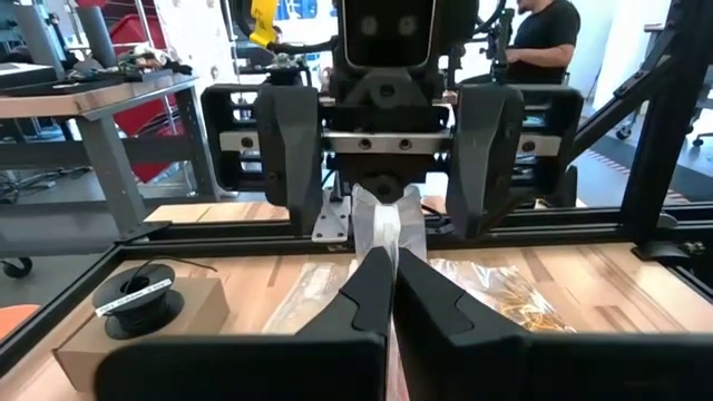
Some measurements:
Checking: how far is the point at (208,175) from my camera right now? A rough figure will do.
168 cm
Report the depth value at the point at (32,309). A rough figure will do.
49 cm
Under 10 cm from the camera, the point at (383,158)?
no
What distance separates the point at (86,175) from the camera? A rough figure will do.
328 cm
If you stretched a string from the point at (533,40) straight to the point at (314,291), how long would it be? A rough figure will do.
251 cm
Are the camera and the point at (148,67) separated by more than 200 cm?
no
